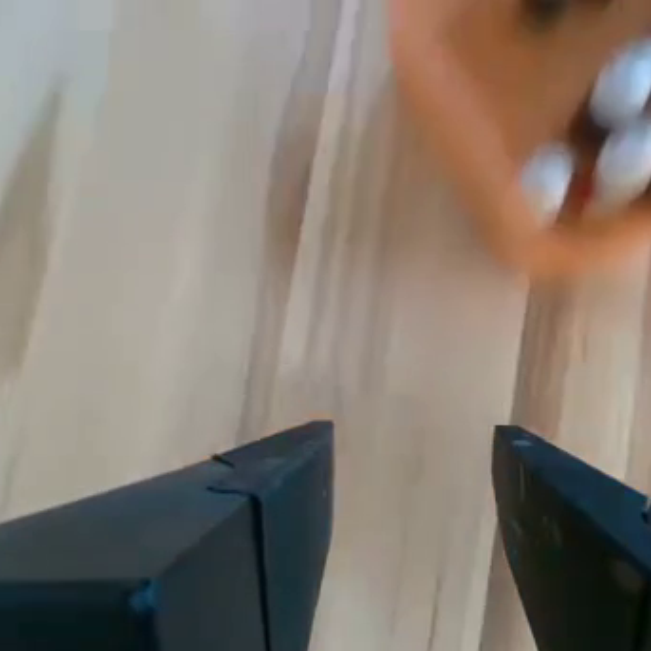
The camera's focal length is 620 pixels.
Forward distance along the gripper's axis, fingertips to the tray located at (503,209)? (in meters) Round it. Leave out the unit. 0.13
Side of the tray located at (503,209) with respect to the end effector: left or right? right
